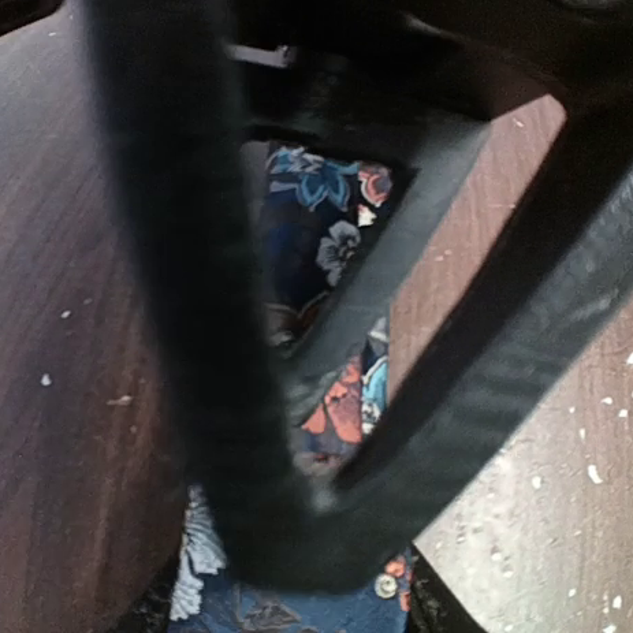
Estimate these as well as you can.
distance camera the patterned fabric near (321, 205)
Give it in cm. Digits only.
12

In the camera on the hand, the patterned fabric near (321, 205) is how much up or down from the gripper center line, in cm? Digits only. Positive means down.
-7

